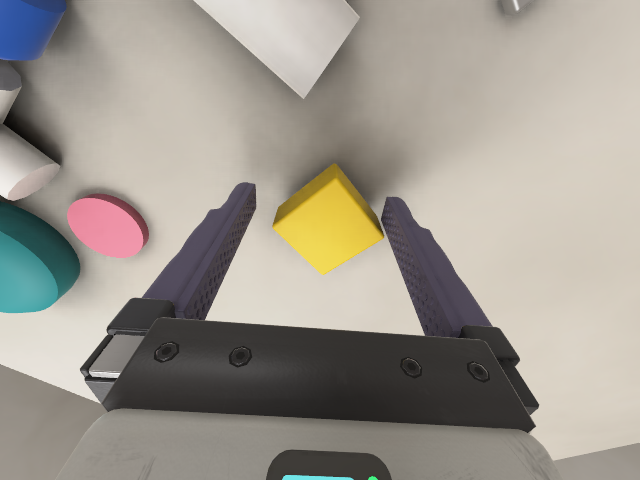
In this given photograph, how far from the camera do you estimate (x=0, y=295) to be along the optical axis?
0.643 feet

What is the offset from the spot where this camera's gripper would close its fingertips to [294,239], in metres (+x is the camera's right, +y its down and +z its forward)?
(-0.016, 0.024, -0.005)

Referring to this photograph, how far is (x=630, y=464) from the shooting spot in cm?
96.1

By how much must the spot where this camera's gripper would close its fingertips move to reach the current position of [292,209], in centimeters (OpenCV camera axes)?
(-1.6, 0.6, -1.4)

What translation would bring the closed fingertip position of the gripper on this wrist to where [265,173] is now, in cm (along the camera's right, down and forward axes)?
(-3.8, -2.2, 1.3)

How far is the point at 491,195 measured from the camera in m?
0.19

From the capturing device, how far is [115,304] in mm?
252

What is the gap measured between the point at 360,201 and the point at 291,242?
0.161 feet

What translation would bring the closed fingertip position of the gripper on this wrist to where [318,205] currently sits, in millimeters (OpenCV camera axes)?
(-1, 4, -18)

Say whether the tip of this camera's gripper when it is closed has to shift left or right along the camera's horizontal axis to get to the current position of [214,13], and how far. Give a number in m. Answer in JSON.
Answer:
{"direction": "left", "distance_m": 0.045}

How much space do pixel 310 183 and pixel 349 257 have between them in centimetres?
5.3

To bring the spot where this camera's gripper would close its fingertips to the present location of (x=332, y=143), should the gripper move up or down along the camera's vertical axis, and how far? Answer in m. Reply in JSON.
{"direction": "up", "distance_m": 0.038}

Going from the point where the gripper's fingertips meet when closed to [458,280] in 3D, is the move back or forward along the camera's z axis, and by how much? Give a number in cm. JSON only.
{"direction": "back", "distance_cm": 6.6}

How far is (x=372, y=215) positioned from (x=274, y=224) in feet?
0.20

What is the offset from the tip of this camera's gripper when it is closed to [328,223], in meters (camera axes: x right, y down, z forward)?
(0.005, 0.014, -0.011)

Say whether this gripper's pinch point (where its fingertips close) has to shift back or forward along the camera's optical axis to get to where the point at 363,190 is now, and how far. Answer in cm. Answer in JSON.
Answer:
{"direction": "forward", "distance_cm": 2.0}

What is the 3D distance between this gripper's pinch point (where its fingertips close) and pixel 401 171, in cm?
6.1

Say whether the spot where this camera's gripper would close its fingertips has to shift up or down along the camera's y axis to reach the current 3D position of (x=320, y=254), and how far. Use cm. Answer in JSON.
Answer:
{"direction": "down", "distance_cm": 3.3}

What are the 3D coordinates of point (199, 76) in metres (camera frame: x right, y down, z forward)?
(-0.068, -0.093, 0.149)

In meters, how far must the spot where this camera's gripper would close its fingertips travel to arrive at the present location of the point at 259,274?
0.10
